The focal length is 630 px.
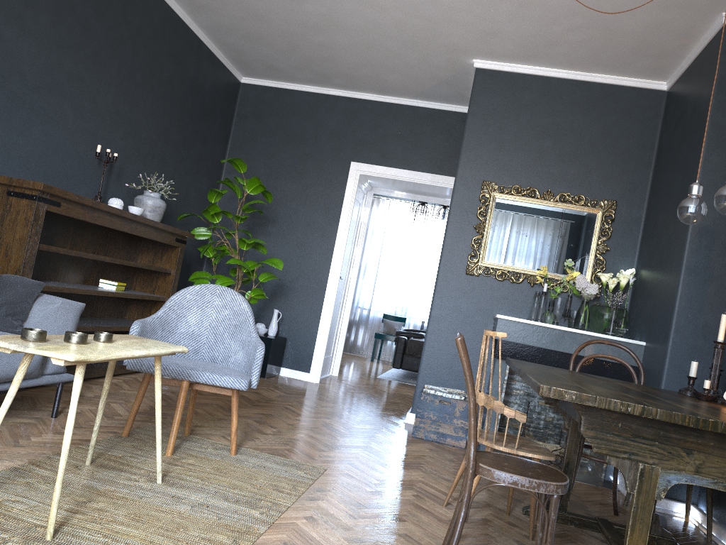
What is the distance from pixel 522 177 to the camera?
16.6 feet

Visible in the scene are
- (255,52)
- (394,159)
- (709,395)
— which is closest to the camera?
(709,395)

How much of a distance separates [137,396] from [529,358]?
2607 mm

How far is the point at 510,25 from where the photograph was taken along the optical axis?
4.46m

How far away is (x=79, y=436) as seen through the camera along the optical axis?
2.93 m

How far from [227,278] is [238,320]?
2.10 meters

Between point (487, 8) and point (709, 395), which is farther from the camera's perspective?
point (487, 8)

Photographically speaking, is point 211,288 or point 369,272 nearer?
point 211,288

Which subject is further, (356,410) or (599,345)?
(356,410)

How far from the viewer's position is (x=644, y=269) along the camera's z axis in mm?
4624

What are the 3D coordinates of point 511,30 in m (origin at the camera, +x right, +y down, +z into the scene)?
(1.07, -1.82, 4.54)

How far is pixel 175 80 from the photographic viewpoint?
17.8 ft

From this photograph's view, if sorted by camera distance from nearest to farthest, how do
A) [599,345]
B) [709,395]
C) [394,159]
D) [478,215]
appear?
1. [709,395]
2. [599,345]
3. [478,215]
4. [394,159]

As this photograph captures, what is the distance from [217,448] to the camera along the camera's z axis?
316cm

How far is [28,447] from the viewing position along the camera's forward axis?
2.63 meters

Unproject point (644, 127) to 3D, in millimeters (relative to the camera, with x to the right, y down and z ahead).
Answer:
(2204, -1213, 4917)

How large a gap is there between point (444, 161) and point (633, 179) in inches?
76.7

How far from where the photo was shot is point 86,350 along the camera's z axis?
76.7 inches

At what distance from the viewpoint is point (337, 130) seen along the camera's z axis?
21.4ft

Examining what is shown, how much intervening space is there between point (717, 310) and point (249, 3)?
398 centimetres

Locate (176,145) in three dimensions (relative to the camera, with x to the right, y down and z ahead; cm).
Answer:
(-167, -122, 563)

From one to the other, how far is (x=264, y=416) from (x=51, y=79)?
2.55 meters

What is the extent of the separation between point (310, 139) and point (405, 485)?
427 centimetres
